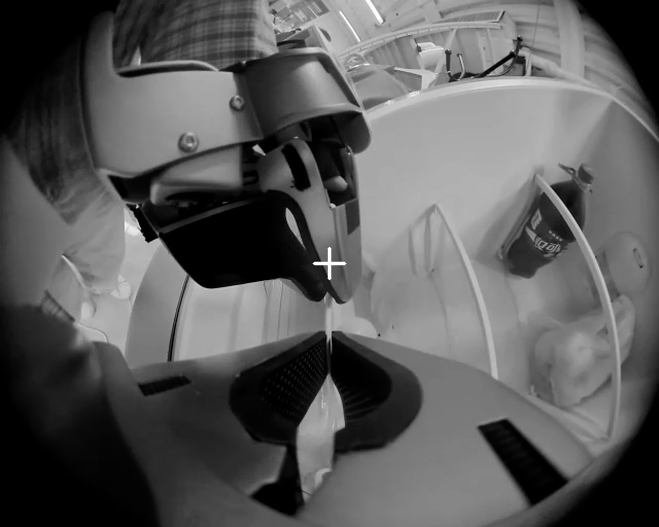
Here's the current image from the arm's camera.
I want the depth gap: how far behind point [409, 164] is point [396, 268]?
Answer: roughly 23.0cm
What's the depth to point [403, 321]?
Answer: roughly 40.2cm
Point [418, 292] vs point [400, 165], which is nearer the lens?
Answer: point [400, 165]
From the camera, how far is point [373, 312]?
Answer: roughly 33.1cm
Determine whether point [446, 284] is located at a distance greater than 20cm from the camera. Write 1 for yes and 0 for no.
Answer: 1
